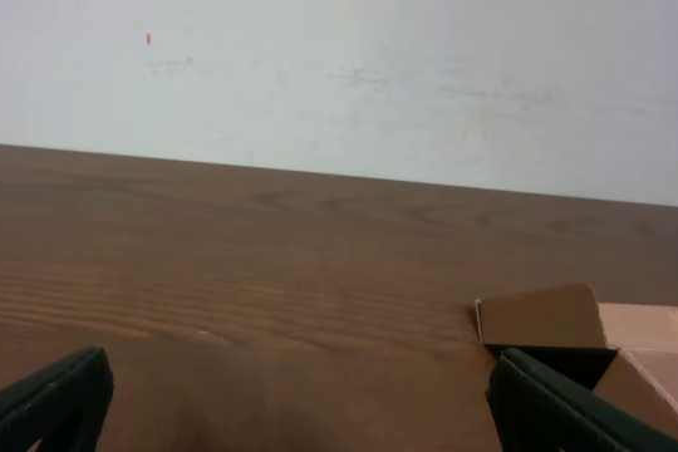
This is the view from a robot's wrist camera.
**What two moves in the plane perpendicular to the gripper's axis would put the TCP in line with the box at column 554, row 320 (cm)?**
right: 17 cm / down: 10 cm

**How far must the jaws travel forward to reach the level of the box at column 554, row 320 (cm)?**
14 cm

